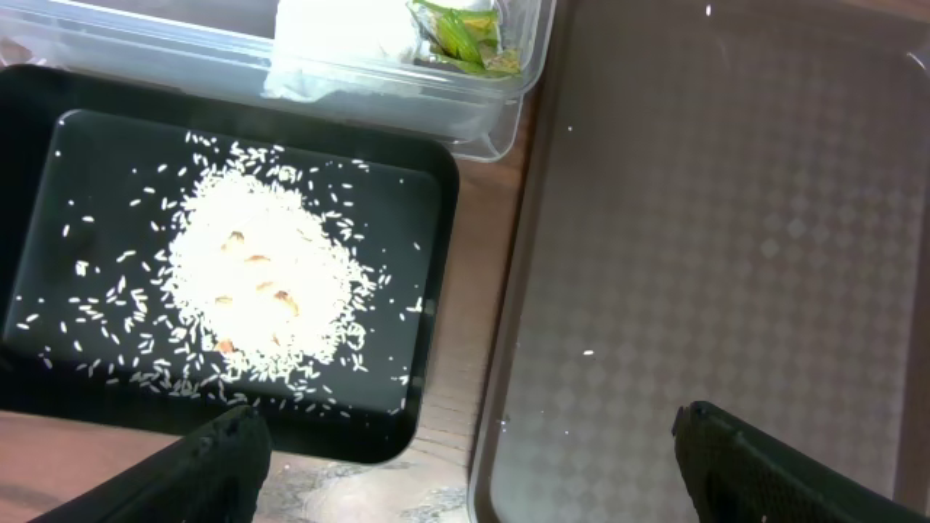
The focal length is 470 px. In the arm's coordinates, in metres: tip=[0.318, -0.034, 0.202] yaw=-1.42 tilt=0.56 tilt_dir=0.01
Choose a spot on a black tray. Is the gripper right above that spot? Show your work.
Black tray: at (44, 144)
Where the gripper would land: (436, 346)
Gap right in the picture ≈ -0.250 m
Gap up in the picture ≈ 0.125 m
Picture right, in the arm's axes = (cos(yaw), sin(yaw)) = (cos(-1.42), sin(-1.42)) = (0.150, -0.989)
Picture up, in the arm's axes = (-sin(yaw), cos(yaw)) = (0.989, 0.150)
Move = gap right · picture right + gap up · picture up = -0.250 · (0.150, -0.989) + 0.125 · (0.989, 0.150) = (0.086, 0.266) m
Target = tip + move = (0.318, -0.034) + (0.086, 0.266) = (0.404, 0.232) m
Distance to move = √(0.086² + 0.266²) = 0.280 m
Lined up (within 0.02 m)? 0.280 ≥ 0.02, so no
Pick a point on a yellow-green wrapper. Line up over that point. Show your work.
Yellow-green wrapper: at (465, 32)
Where the gripper would land: (436, 346)
Gap right in the picture ≈ 0.008 m
Gap up in the picture ≈ 0.147 m
Picture right, in the arm's axes = (cos(yaw), sin(yaw)) = (cos(-1.42), sin(-1.42)) = (0.150, -0.989)
Picture up, in the arm's axes = (-sin(yaw), cos(yaw)) = (0.989, 0.150)
Move = gap right · picture right + gap up · picture up = 0.008 · (0.150, -0.989) + 0.147 · (0.989, 0.150) = (0.147, 0.014) m
Target = tip + move = (0.318, -0.034) + (0.147, 0.014) = (0.465, -0.020) m
Distance to move = √(0.147² + 0.014²) = 0.148 m
Lined up to begin with (within 0.02 m)? 0.148 ≥ 0.02, so no
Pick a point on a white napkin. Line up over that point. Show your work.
White napkin: at (342, 29)
Where the gripper would land: (436, 346)
Gap right in the picture ≈ -0.065 m
Gap up in the picture ≈ 0.201 m
Picture right, in the arm's axes = (cos(yaw), sin(yaw)) = (cos(-1.42), sin(-1.42)) = (0.150, -0.989)
Picture up, in the arm's axes = (-sin(yaw), cos(yaw)) = (0.989, 0.150)
Move = gap right · picture right + gap up · picture up = -0.065 · (0.150, -0.989) + 0.201 · (0.989, 0.150) = (0.189, 0.094) m
Target = tip + move = (0.318, -0.034) + (0.189, 0.094) = (0.507, 0.060) m
Distance to move = √(0.189² + 0.094²) = 0.211 m
Lined up to begin with (within 0.02 m)? 0.211 ≥ 0.02, so no
